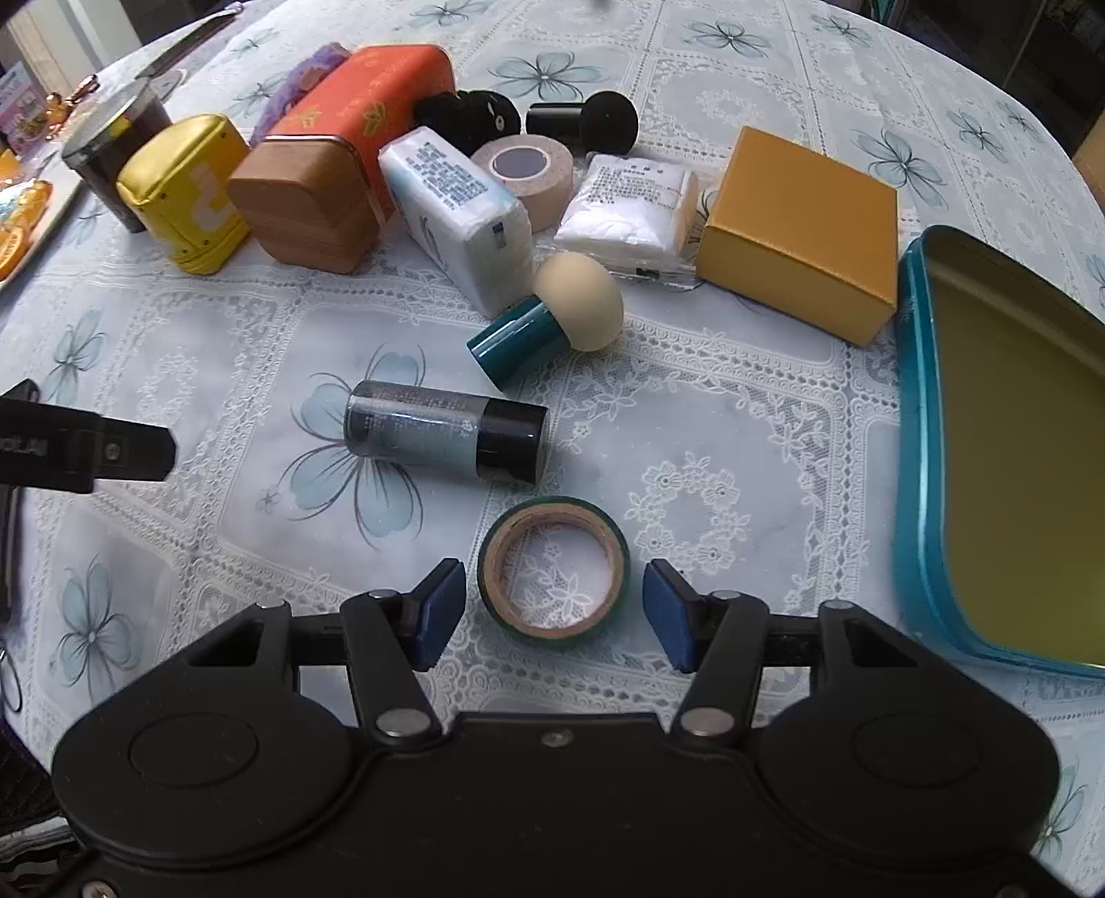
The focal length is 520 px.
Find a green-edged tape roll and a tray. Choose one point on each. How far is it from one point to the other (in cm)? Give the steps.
Green-edged tape roll: at (550, 510), depth ≈ 17.0 cm
Tray: at (965, 559), depth ≈ 16.8 cm
Offset across the image ≈ 18.0 cm
Depth offset = 17.0 - 16.8 = 0.2 cm
Straight-line distance = √(offset across the image² + depth offset²) = √(18.0² + 0.2²) = 18.0 cm
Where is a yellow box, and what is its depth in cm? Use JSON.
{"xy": [800, 232], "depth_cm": 18.4}
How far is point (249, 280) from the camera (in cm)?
23.0
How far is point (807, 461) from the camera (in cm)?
18.8
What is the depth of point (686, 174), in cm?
20.7
